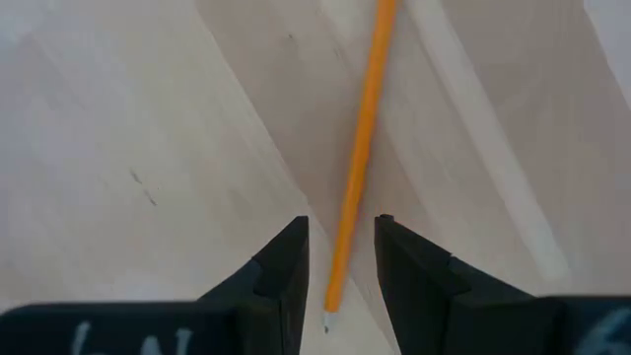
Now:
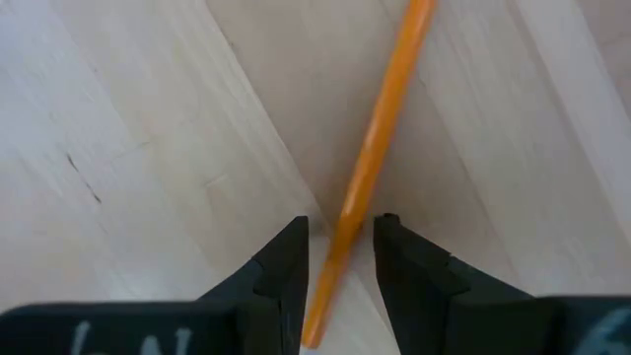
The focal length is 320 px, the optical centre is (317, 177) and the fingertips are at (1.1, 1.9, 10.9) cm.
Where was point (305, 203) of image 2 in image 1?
[301, 207]
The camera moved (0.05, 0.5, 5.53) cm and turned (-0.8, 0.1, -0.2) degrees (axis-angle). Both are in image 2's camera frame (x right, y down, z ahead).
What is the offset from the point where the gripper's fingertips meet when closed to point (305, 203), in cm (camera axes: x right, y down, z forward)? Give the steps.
Match in image 1: (301, 207)
Lens distortion: small
Without the rotation = (301, 207) rotated by (0.8, -0.1, 0.2) degrees = (300, 202)
Parallax in x = 300 - 305 = -5 px, too small to triangulate
Depth ~ 10.8 cm
Right of the camera = (x - centre x) * depth / focal length = (305 - 317) * 10.8 / 320 = -0.4 cm
Down from the camera = (y - centre y) * depth / focal length = (203 - 177) * 10.8 / 320 = 0.9 cm
From the fingertips = (right, down, depth) - fingertips = (-0.4, 0.9, 10.8) - (1.1, 1.9, 10.9) = (-1.5, -1.0, -0.1) cm
Between the fingers? yes
